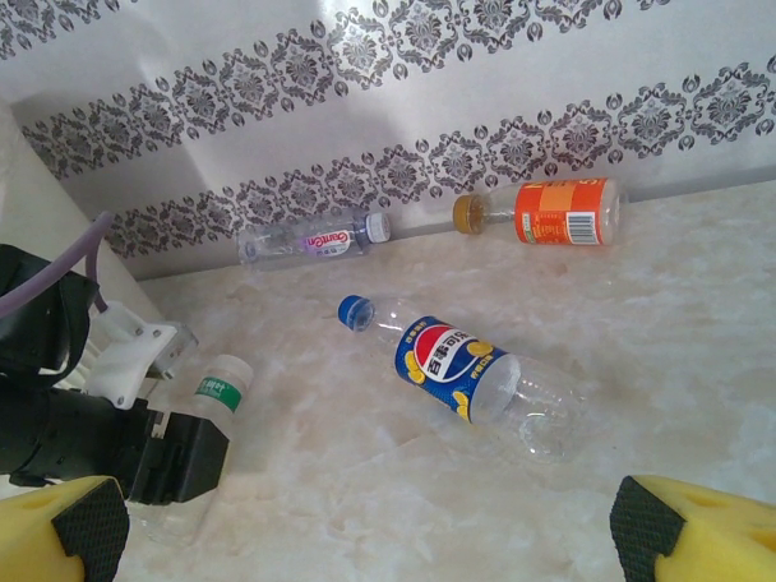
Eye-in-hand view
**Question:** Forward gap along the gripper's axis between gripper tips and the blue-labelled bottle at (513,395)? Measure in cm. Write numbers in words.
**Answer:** twenty-three centimetres

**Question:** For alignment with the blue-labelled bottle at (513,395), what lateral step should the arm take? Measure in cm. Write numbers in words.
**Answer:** right: ten centimetres

